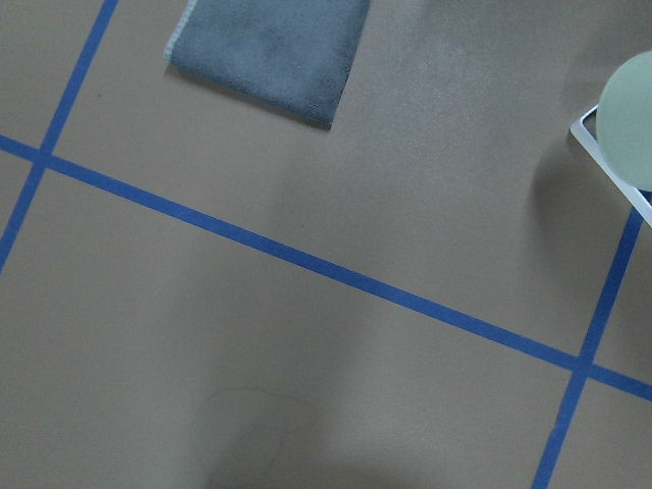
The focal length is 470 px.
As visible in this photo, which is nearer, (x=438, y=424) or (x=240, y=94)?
(x=438, y=424)

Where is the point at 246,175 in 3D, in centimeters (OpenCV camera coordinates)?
(-5.6, -4.7, 32.6)

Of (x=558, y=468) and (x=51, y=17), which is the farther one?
(x=51, y=17)

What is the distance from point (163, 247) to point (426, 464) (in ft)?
0.749

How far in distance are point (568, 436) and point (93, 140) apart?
380mm

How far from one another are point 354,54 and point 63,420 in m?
0.317

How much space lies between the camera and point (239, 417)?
0.316 meters

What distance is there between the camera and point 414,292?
316 millimetres

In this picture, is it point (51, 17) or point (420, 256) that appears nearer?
point (420, 256)

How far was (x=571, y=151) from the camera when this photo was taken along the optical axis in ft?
1.041

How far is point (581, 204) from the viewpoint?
12.40 inches

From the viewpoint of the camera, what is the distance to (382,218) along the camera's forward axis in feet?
1.050

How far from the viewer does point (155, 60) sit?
334 mm

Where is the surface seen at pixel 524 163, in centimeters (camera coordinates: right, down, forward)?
(13.3, -5.4, 31.8)

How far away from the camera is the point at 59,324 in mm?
325

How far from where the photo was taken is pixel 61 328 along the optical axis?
325mm

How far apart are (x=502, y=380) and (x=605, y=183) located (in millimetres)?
148

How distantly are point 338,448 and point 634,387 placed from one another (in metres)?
0.197

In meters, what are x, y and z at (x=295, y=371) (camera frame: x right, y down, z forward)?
(-0.021, 0.086, 0.316)

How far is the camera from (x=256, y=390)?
31.6 centimetres

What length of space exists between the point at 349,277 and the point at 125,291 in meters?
0.154
